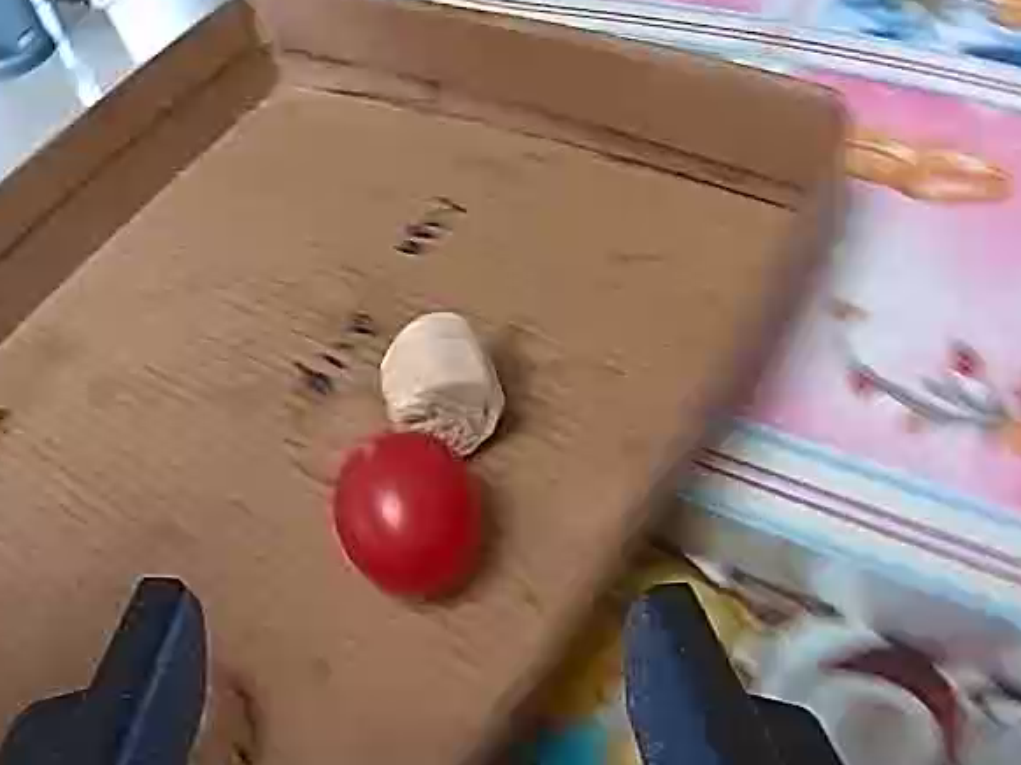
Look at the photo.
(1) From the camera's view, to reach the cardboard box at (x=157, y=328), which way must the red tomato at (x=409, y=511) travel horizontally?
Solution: Left
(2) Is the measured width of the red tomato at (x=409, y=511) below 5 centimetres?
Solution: Yes
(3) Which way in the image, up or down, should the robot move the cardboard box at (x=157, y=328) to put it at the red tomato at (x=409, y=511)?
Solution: Down
